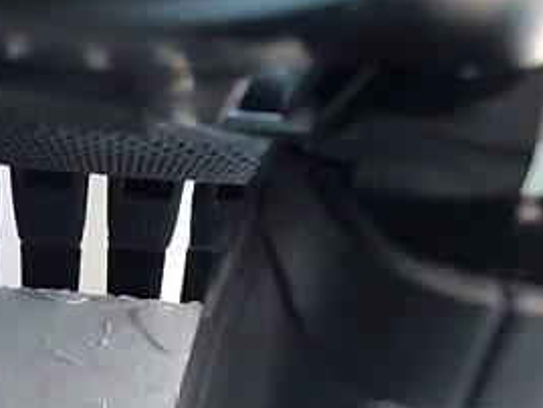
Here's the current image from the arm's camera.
Checking: how far is the spot at pixel (200, 146) from my camera right now? -> 79 mm or so.
Checking: how far is the spot at pixel (305, 108) from my camera right now? -> 61 mm or so.
Checking: how far is the spot at pixel (176, 324) from my camera right now? -> 120 mm or so.
Checking: how far is the spot at pixel (138, 156) from my camera right now? -> 80 mm or so.
Checking: how far is the spot at pixel (164, 404) from my camera right now? -> 108 mm or so.
Checking: how far is the spot at pixel (257, 233) from my camera right now? -> 62 mm or so.
